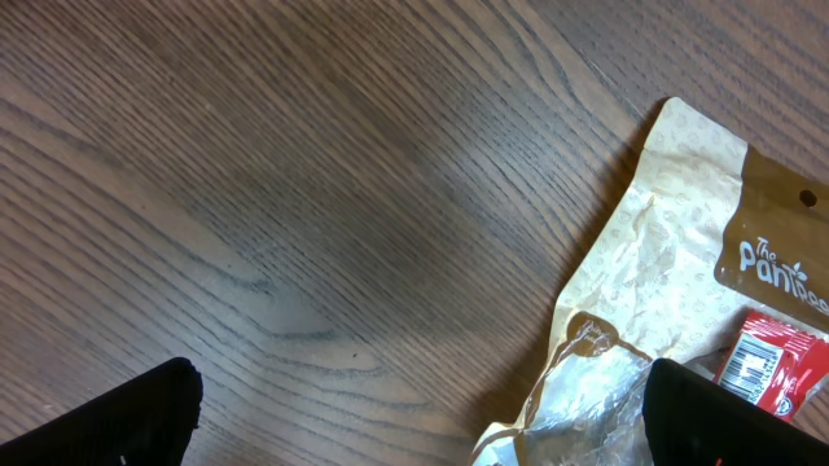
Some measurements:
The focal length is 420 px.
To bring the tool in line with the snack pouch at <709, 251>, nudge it right.
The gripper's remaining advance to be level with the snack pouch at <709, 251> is 3.1 inches.
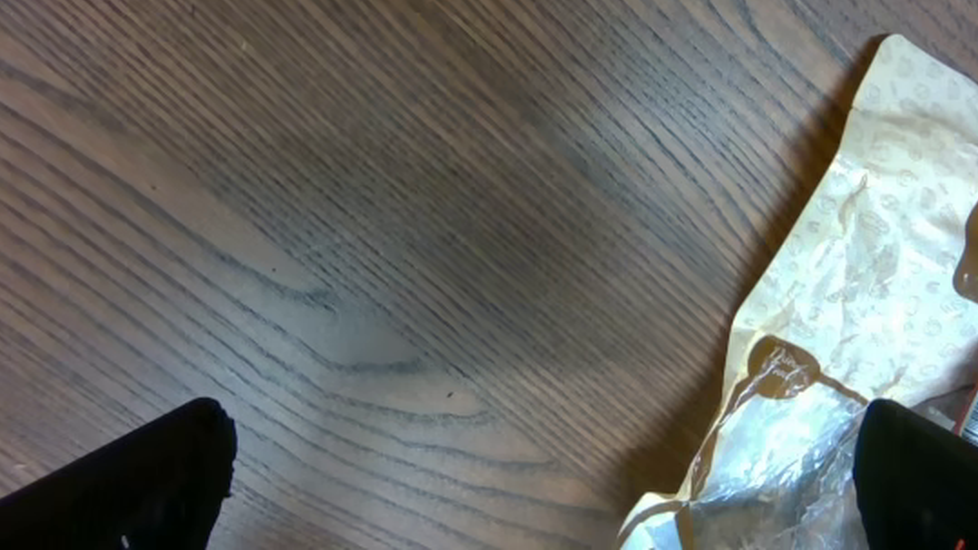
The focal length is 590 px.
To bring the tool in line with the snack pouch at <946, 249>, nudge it right.
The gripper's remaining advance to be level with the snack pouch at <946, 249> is 3.1 inches.
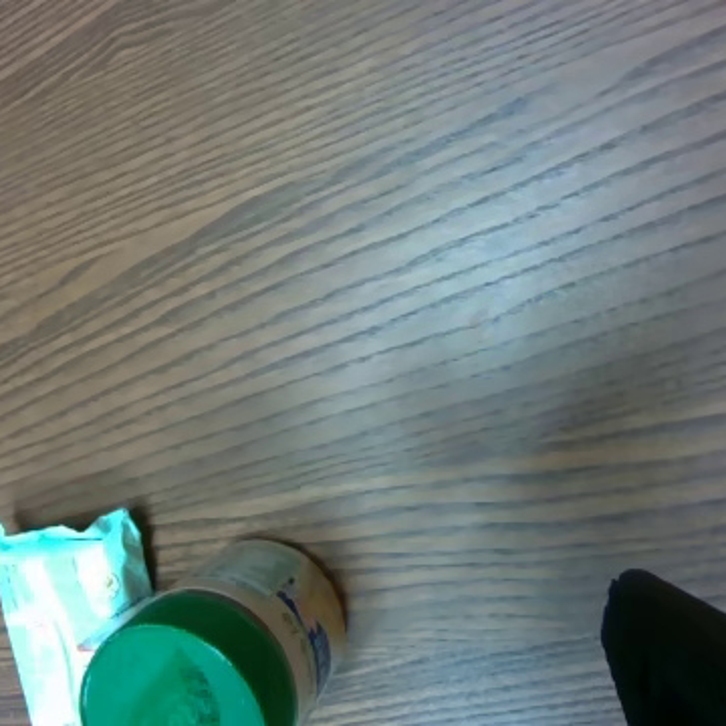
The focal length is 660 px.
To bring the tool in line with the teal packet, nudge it left.
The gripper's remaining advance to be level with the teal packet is 5.4 inches.
